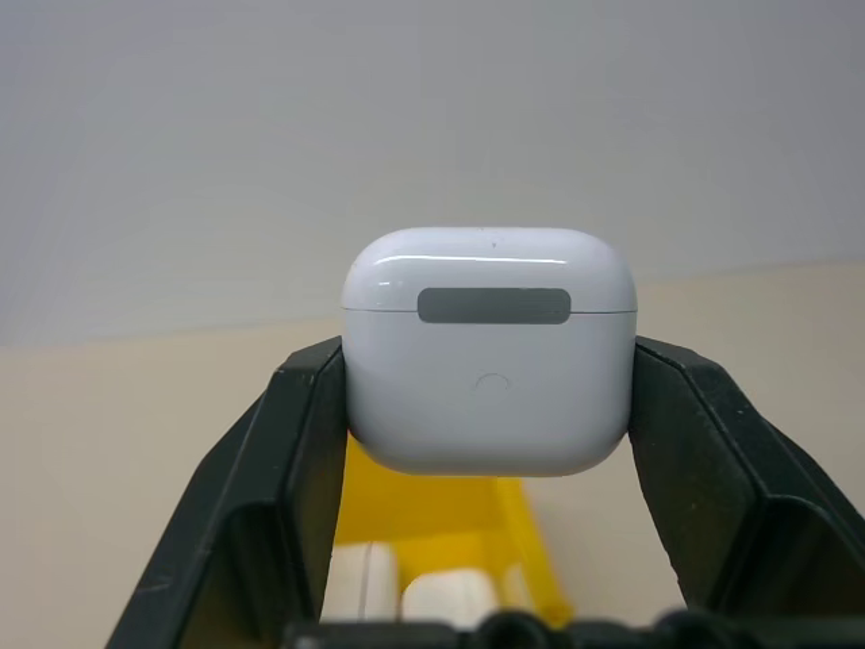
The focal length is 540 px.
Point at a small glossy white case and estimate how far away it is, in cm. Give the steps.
Position in the image: (488, 341)
Opposite edges: (343, 352), (633, 352)
Span in pixels = 633 - 343 = 290 px
Real span ≈ 4.7 cm
Distance = focal length * real span / span in pixels = 540 * 4.7 / 290 = 8.8 cm
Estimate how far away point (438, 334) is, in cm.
8.6
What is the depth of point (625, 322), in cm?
8.6
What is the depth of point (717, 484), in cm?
6.5
